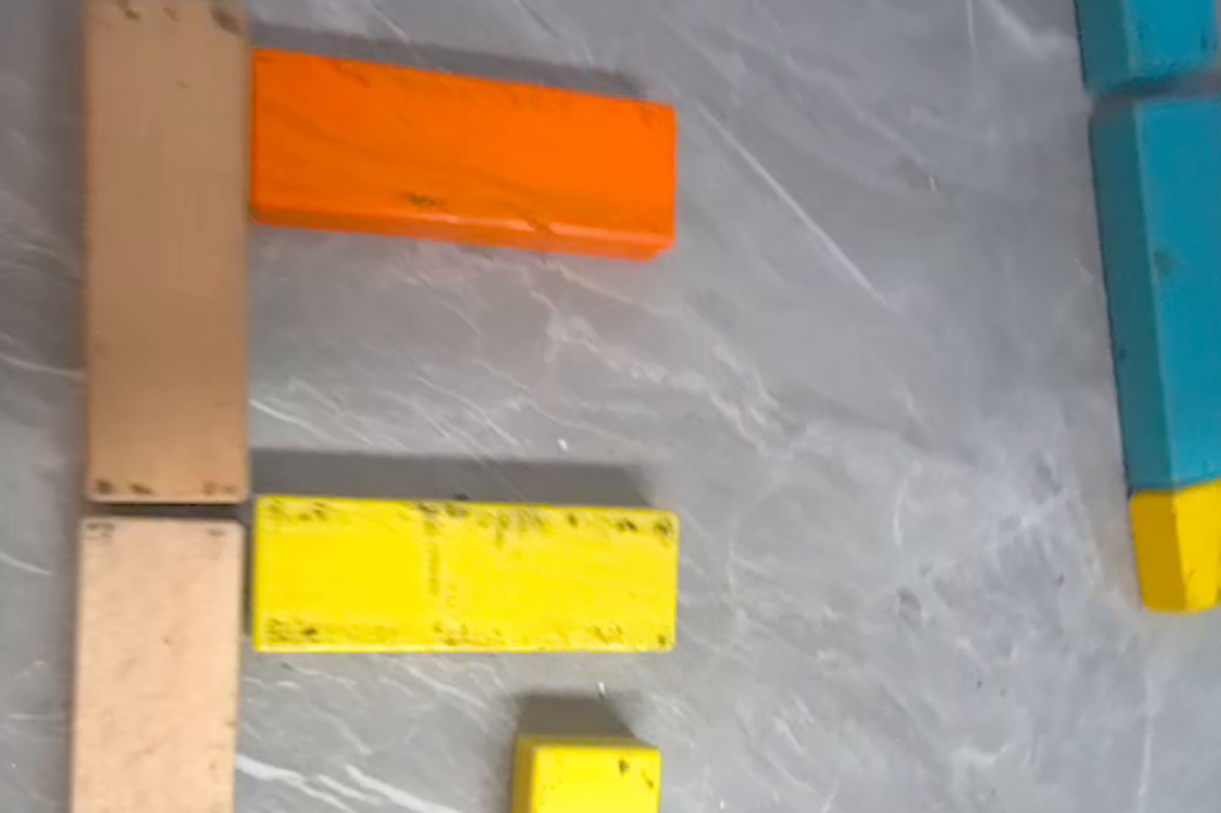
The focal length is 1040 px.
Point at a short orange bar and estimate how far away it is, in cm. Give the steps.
Location: (463, 154)
Opposite edges: (252, 135), (677, 175)
Size in pixels = sqrt((677 - 252)^2 + (175 - 135)^2) = 427 px
Actual size: about 8.7 cm
Distance = focal length * actual size / size in pixels = 1040 * 8.7 / 427 = 21.2 cm
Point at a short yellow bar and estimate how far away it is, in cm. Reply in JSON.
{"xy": [463, 574], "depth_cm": 21.1}
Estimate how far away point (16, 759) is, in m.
0.202
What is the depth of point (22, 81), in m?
0.199
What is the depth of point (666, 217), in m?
0.221
